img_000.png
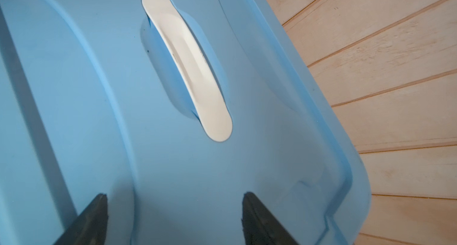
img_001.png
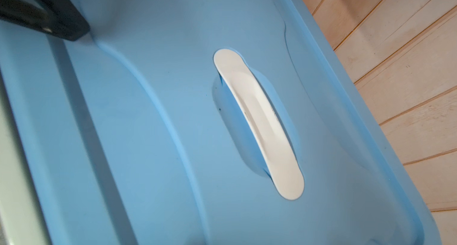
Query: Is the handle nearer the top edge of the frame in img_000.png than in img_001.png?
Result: yes
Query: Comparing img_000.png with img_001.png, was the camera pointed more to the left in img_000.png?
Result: no
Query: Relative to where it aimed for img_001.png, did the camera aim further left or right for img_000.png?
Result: right
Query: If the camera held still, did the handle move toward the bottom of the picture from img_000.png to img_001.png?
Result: yes
